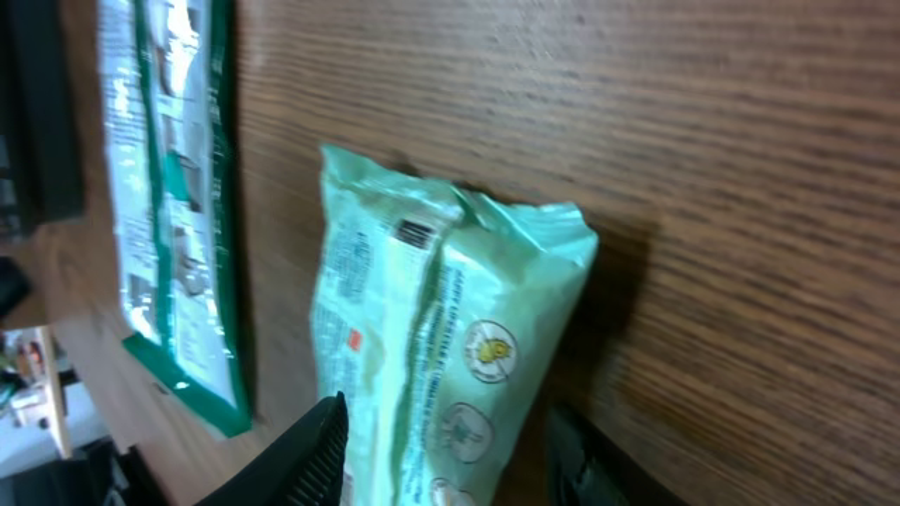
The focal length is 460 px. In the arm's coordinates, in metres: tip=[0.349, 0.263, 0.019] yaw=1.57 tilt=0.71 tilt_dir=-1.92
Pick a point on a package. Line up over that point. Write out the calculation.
Package: pixel (454, 269)
Where the gripper would land: (453, 412)
Gap right in the picture ~ -0.002 m
Gap up in the picture ~ 0.031 m
Picture right, in the arm's axes = (cos(yaw), sin(yaw)) = (cos(1.57), sin(1.57)) = (0.001, 1.000)
Picture up, in the arm's axes = (-sin(yaw), cos(yaw)) = (-1.000, 0.001)
Move = gap right * picture right + gap up * picture up = -0.002 * (0.001, 1.000) + 0.031 * (-1.000, 0.001) = (-0.031, -0.002) m
New position = tip + move = (0.349, 0.263) + (-0.031, -0.002) = (0.318, 0.261) m
Length of the move = sqrt((-0.031)**2 + (-0.002)**2) = 0.031 m
Lined up already (within 0.02 m)? 0.031 >= 0.02, so no
